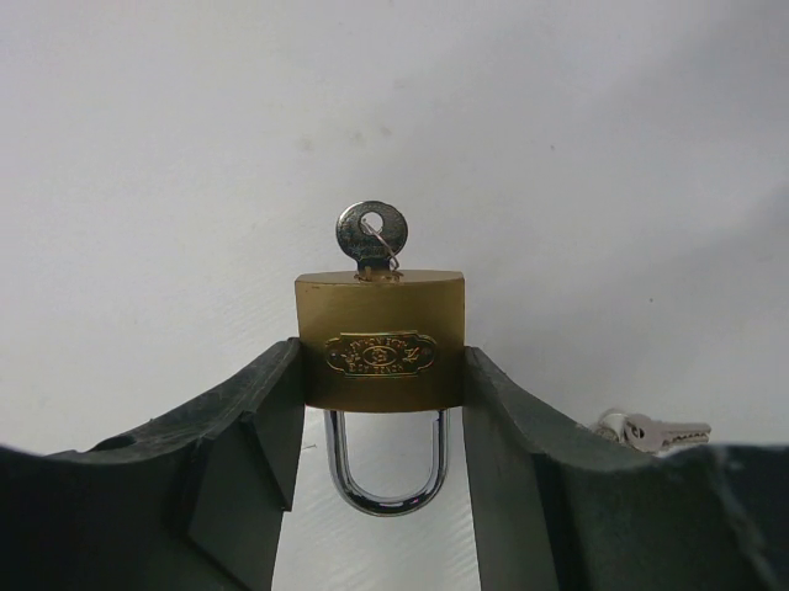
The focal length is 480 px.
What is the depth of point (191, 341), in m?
0.271
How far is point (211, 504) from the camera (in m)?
0.070
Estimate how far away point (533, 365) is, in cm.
25.4
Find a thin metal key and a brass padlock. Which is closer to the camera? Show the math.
Thin metal key: pixel (650, 436), depth ≈ 23.9 cm
Brass padlock: pixel (382, 326), depth ≈ 13.3 cm
Compare the depths: 13.3 < 23.9
Answer: brass padlock
